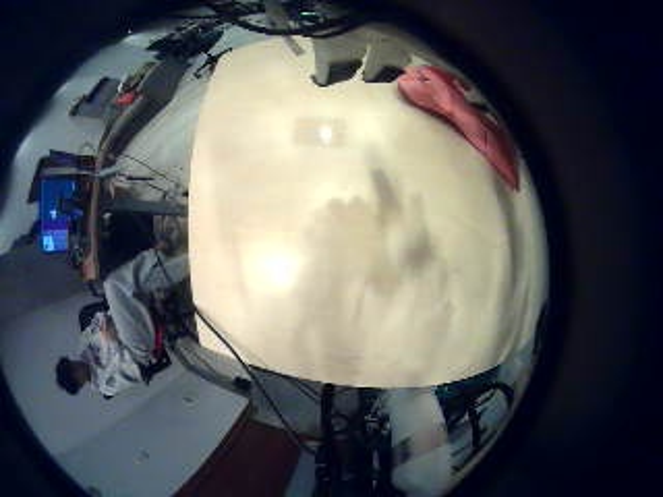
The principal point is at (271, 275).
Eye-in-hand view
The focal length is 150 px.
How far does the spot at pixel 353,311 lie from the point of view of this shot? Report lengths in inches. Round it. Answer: 7 inches or so.
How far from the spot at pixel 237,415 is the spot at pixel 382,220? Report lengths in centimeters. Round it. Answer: About 160 centimeters.
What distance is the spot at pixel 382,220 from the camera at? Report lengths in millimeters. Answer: I'd estimate 141 millimeters.
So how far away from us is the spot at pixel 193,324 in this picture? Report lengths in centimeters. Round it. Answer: Looks like 136 centimeters.
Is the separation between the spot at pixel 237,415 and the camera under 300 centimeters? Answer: Yes.
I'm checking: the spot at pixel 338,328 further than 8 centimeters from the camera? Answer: Yes.
